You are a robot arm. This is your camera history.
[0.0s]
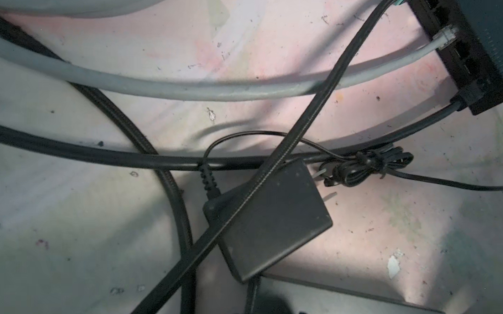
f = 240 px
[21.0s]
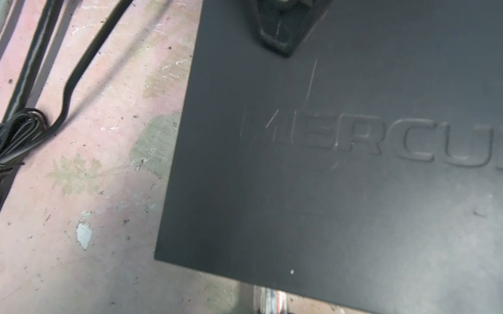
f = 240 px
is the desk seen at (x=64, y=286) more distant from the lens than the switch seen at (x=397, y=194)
yes
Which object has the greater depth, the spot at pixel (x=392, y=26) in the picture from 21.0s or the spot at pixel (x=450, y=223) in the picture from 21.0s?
spot at pixel (x=392, y=26) in the picture from 21.0s
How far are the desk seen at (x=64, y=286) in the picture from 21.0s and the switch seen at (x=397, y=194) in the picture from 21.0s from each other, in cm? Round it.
16
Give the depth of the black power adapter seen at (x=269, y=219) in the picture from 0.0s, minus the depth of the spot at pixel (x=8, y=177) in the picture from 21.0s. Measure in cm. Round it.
-5
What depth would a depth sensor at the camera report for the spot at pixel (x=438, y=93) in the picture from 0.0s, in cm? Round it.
19
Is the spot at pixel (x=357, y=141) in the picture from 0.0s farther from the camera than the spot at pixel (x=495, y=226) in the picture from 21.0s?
yes
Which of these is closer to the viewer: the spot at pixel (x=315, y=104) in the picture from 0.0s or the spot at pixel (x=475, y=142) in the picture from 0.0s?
spot at pixel (x=315, y=104) in the picture from 0.0s
